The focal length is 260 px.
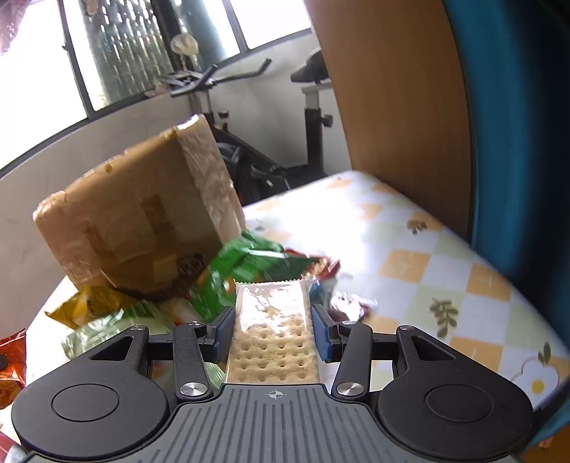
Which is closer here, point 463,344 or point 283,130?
point 463,344

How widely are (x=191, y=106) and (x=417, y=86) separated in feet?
4.937

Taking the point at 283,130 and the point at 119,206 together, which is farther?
the point at 283,130

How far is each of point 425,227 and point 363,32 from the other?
43.2 cm

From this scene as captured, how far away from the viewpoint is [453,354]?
6.3 centimetres

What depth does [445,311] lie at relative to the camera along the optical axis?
217 mm

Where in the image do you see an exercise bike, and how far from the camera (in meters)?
[309, 117], 0.939 meters

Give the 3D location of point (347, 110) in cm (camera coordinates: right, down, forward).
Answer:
(17.3, -32.4, 55.4)

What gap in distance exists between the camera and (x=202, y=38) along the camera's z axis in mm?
1354

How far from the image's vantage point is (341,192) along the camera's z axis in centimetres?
51.6

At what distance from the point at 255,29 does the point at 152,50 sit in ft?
2.758

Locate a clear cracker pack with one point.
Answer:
(272, 335)

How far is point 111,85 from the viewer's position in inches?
49.55

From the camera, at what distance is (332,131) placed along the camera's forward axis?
1.094m

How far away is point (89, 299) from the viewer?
0.919 feet

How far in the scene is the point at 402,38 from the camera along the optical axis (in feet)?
1.205

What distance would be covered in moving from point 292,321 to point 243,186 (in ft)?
3.974

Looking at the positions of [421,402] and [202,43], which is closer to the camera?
[421,402]

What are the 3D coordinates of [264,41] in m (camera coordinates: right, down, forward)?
(-0.051, -1.193, 1.205)
